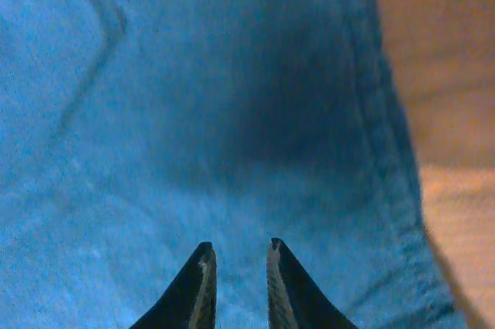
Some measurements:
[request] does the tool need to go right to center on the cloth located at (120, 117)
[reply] No
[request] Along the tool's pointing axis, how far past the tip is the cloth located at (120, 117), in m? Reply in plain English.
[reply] The approach depth from the fingertips to the cloth located at (120, 117) is about 0.090m.
